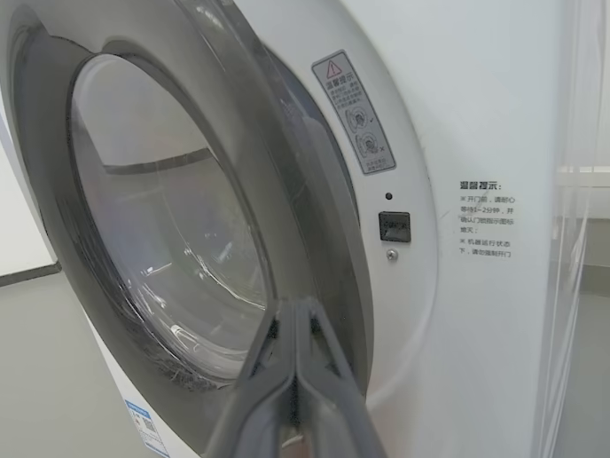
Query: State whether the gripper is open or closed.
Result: The gripper is closed, with its fingertips together.
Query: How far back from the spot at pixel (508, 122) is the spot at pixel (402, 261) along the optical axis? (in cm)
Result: 8.3
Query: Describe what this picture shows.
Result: A gripper is in front of a white front-loading washing machine whose round, grey-rimmed glass door is standing open.
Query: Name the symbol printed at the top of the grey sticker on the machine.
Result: A red warning triangle
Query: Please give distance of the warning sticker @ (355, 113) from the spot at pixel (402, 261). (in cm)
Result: 11.1
